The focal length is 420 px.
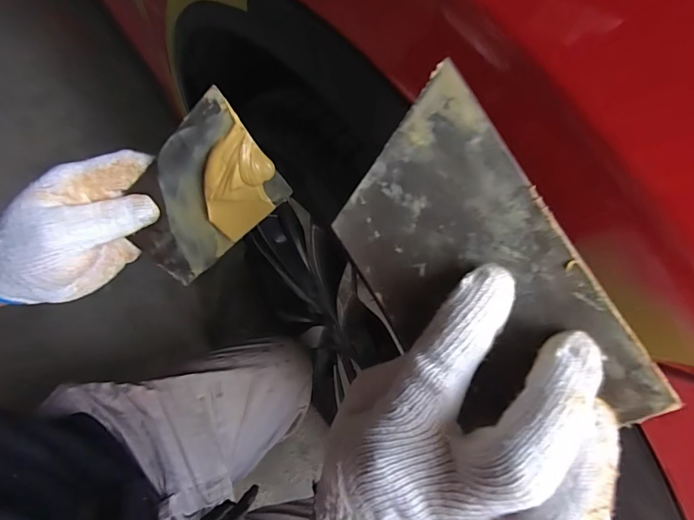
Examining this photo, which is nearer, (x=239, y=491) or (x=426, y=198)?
(x=426, y=198)

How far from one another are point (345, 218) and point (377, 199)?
0.053 feet

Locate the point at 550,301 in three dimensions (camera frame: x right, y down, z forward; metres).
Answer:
(0.074, 0.015, 0.151)

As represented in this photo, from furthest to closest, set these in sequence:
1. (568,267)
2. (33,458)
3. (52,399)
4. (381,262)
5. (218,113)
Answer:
(52,399) → (33,458) → (218,113) → (381,262) → (568,267)

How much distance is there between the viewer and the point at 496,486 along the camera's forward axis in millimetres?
131

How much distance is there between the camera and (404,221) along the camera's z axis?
0.545ft

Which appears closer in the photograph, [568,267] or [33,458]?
[568,267]

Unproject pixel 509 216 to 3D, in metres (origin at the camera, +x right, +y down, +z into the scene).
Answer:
(0.059, -0.016, 0.151)

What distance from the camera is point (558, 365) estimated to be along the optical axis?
0.137m

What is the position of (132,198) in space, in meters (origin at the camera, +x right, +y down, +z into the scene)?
(-0.144, -0.041, 0.279)

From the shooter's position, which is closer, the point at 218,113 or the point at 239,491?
the point at 218,113

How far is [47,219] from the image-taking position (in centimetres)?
25.4

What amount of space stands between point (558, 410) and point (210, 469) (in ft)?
1.686

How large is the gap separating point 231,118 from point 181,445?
463 mm

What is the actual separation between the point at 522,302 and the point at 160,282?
1.087 m

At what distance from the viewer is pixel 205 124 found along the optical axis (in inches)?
9.69

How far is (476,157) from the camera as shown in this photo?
15.0 centimetres

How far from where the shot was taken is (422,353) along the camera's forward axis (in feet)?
0.510

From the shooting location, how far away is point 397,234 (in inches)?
6.62

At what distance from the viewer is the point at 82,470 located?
388 millimetres

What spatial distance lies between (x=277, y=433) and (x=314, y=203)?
0.420 metres

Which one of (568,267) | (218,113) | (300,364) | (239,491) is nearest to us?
(568,267)

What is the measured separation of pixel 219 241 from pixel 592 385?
238 millimetres
